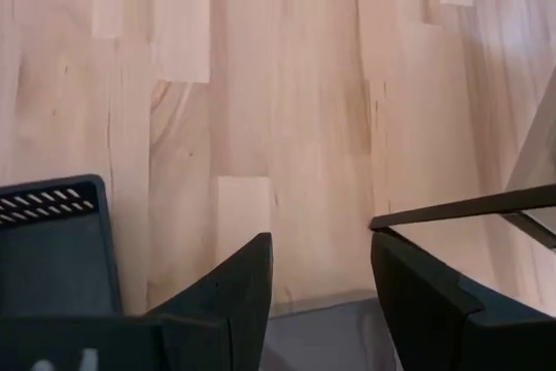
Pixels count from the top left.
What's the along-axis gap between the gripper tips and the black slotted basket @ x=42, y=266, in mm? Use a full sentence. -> The axial distance from the jaws to the black slotted basket @ x=42, y=266 is 98 millimeters.
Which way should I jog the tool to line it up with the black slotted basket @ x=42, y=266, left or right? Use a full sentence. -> From the hand's current position, the black slotted basket @ x=42, y=266 is to the left.
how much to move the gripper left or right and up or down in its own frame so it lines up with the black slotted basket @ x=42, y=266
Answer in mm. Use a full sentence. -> The alignment correction needed for the black slotted basket @ x=42, y=266 in the end effector's frame is 185 millimeters left and 75 millimeters down.
